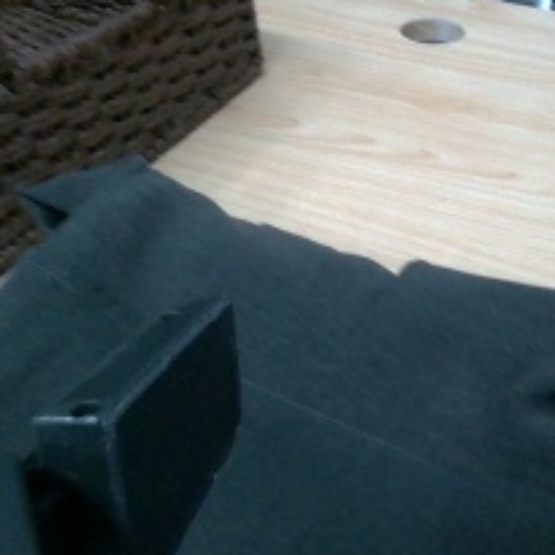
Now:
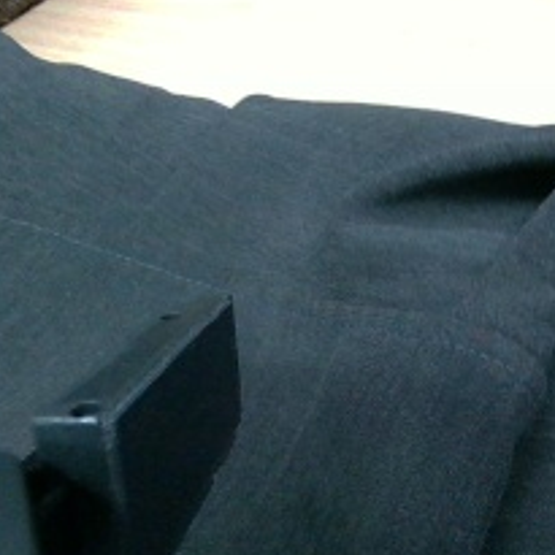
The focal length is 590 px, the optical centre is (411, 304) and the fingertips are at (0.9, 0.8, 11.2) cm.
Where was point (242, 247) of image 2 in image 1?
[411, 409]
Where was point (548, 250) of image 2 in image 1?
out of view
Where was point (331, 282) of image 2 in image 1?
[502, 462]
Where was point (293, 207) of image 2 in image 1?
[455, 376]
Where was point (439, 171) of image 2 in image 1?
out of view
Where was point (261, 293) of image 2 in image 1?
[430, 455]
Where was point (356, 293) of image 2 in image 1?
[526, 476]
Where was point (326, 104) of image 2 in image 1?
[480, 278]
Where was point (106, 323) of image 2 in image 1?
[301, 471]
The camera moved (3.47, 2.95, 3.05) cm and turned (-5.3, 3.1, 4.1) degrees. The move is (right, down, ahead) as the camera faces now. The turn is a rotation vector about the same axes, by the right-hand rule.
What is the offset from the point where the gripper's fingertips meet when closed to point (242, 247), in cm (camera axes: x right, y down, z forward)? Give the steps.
In image 1: (411, 409)
Lens distortion: small
Corrected for the turn = (411, 409) rotated by (5.3, -3.1, -4.1) degrees = (385, 354)
Parallax in x = 385 − 242 = 143 px
Pixels from centre = 385 − 411 = -26 px
Depth = (focal length × move right − pixels from centre × move ahead) / parallax = (590 × 3.47 − (-26) × 3.05) / 143 = (2047.3 − (-79.3)) / 143 = 2126.6 / 143 = 14.9 cm
Right of the camera = (x − centre x) × depth / focal length = (242 − 411) × 14.9 / 590 = -4.3 cm
Down from the camera = (y − centre y) × depth / focal length = (247 − 304) × 14.9 / 590 = -1.4 cm
Offset = (right, down, depth) − fingertips = (-4.3, -1.4, 14.9) − (0.9, 0.8, 11.2) = (-5.2, -2.2, 3.7) cm
Between the fingers? no
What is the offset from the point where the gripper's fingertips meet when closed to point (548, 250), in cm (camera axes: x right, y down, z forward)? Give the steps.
In image 1: out of view, so can't triangulate
Depth by eye ≈ 11.1 cm
Right of the camera = (x − centre x) × depth / focal length = (548 − 411) × 11.1 / 590 = 2.6 cm
Down from the camera = (y − centre y) × depth / focal length = (250 − 304) × 11.1 / 590 = -1.0 cm
Offset = (right, down, depth) − fingertips = (2.6, -1.0, 11.1) − (0.9, 0.8, 11.2) = (1.7, -1.8, -0.1) cm
Between the fingers? no
